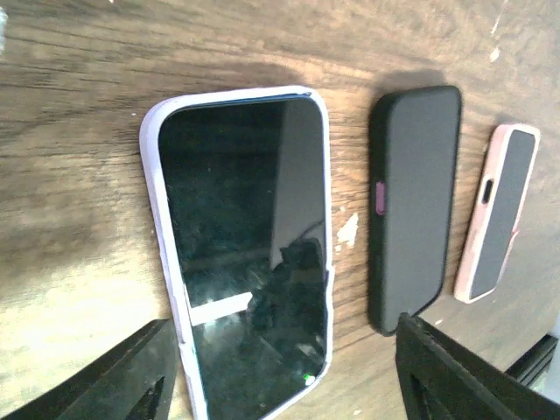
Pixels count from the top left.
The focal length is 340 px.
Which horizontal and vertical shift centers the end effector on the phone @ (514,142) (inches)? 7.1 in to the right, 0.4 in up
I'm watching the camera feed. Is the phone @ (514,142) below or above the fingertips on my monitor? above
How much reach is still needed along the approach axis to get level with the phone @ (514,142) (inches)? 7.6 in
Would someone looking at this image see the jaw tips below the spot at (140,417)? no
